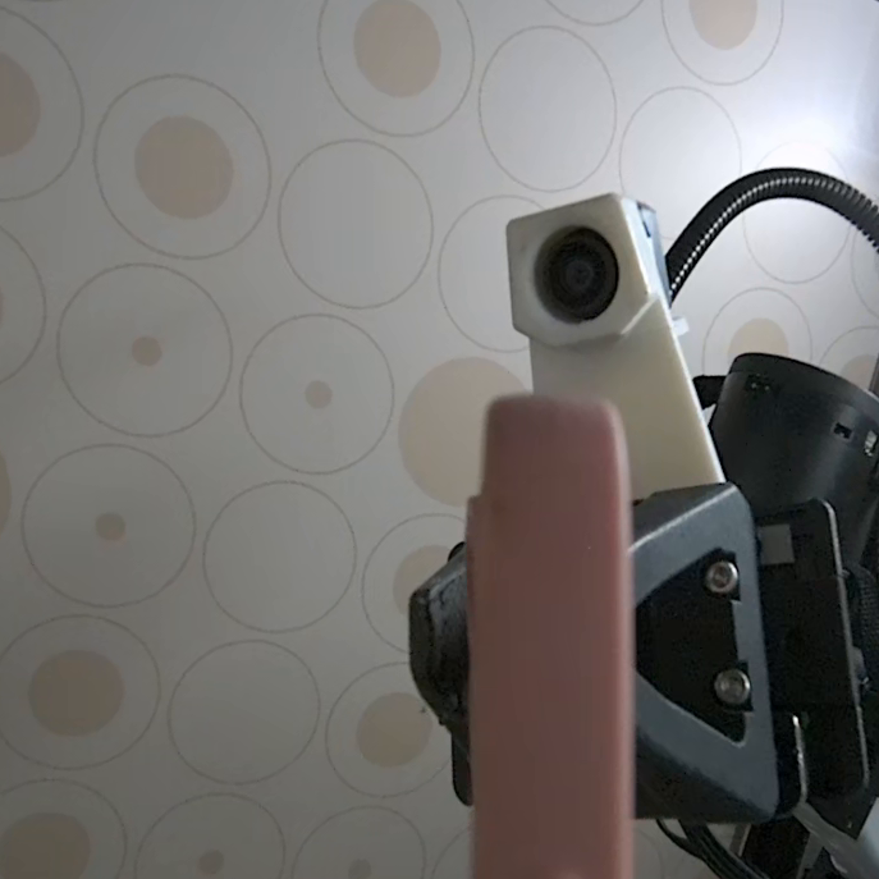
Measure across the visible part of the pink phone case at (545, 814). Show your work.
True size ≈ 1.0 cm
Opposite edges: (474, 814), (630, 816)
Size in the image = √((630 - 474)² + (816 - 814)²) = 156 px
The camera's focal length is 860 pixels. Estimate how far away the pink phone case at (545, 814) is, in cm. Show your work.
Distance = focal length · true size / size in the image = 860 · 1.0 / 156 = 5.5 cm
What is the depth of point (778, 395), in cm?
28.3
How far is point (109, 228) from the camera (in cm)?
54.2
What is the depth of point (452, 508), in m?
0.65
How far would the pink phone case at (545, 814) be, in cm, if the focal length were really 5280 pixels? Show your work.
Distance = focal length · true size / size in the image = 5280 · 1.0 / 156 = 33.8 cm
